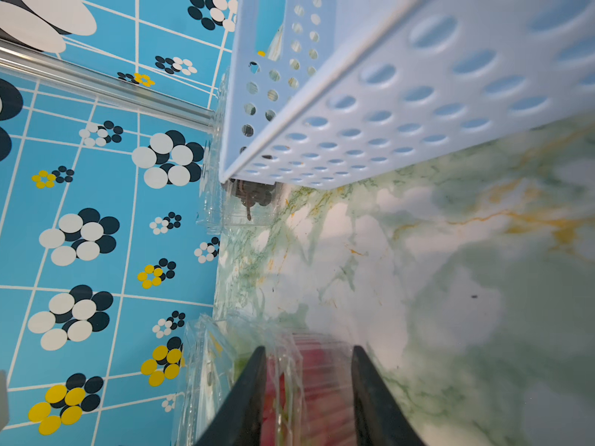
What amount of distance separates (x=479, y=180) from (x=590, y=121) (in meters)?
0.03

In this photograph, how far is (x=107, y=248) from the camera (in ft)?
1.71

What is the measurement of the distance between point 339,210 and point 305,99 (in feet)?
0.38

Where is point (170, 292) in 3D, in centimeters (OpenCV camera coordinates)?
(-28.7, 14.6, 57.0)

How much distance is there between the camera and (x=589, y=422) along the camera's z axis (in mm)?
71

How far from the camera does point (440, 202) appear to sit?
11.7 centimetres

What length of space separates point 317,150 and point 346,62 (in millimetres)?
55

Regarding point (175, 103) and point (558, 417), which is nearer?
point (558, 417)

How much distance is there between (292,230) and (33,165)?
0.55m

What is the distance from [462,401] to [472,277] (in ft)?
0.15

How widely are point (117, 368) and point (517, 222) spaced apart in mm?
672

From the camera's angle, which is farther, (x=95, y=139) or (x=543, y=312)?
(x=95, y=139)

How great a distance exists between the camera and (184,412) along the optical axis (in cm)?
26.2

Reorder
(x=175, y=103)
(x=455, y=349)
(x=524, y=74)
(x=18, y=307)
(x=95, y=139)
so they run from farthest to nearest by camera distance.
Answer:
1. (x=175, y=103)
2. (x=95, y=139)
3. (x=18, y=307)
4. (x=455, y=349)
5. (x=524, y=74)

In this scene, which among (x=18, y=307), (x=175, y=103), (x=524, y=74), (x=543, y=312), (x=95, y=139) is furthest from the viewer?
(x=175, y=103)

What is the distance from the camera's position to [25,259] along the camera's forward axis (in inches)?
18.19

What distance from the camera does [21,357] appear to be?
1.483 ft

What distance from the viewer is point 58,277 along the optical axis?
18.95 inches

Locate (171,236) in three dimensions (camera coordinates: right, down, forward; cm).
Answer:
(-29.0, 2.7, 58.0)

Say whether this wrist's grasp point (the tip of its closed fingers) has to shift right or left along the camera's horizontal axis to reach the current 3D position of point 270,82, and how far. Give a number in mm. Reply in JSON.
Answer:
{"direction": "left", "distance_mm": 22}

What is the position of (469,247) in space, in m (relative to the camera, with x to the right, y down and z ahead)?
(0.073, 0.010, 0.104)

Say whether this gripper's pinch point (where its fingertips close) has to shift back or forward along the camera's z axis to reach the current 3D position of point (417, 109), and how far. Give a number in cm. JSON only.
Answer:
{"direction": "back", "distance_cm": 1.7}

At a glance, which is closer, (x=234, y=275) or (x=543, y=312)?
(x=543, y=312)

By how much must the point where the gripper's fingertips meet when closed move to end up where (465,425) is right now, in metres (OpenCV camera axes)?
(0.064, 0.026, 0.003)

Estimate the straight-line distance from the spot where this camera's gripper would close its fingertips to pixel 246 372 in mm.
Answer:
24

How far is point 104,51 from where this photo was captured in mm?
456

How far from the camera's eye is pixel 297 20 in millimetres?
197
